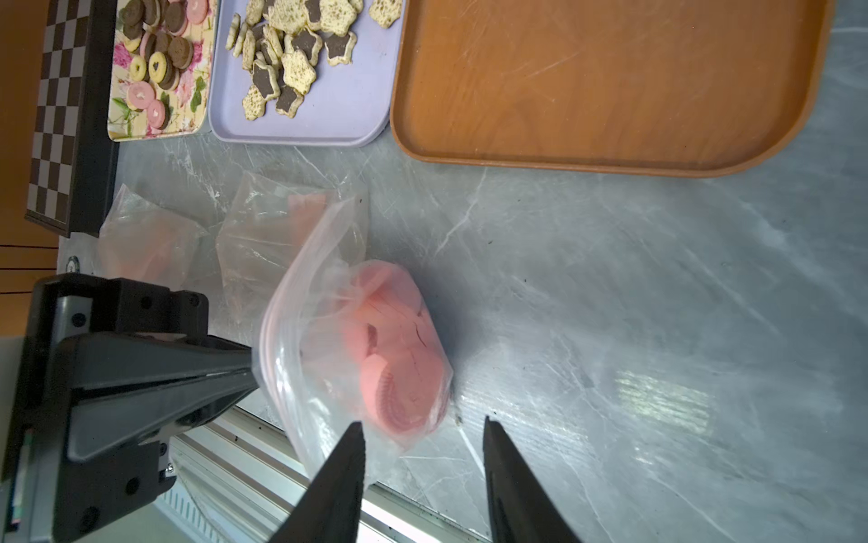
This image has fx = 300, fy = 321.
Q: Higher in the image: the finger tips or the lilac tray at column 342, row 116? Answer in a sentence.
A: In the image, the lilac tray at column 342, row 116 appears higher than the finger tips.
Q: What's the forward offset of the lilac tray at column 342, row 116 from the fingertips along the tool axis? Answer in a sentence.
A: Depth-wise, along the approach, the lilac tray at column 342, row 116 lies in front of the fingers by 22.0 cm.
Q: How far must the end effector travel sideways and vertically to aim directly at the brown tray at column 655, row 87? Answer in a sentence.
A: The lateral and vertical move bringing the gripper in line with the brown tray at column 655, row 87 is 12.6 cm to the right and 9.5 cm up.
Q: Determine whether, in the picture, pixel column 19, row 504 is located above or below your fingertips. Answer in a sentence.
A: In the picture, pixel column 19, row 504 is below the fingertips.
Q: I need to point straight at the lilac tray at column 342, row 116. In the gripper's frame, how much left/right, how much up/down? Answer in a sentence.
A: The alignment correction needed for the lilac tray at column 342, row 116 in the gripper frame is 7.2 cm to the left and 7.8 cm up.
